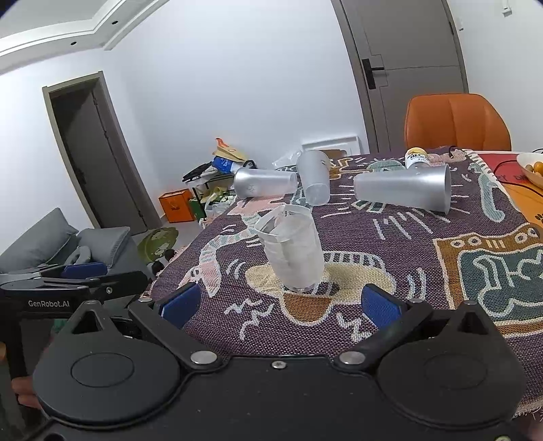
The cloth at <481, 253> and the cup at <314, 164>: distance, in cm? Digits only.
39.8
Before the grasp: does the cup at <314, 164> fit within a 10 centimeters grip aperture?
Yes.
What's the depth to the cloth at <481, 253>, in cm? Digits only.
26.2
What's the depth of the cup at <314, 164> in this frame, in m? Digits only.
0.561
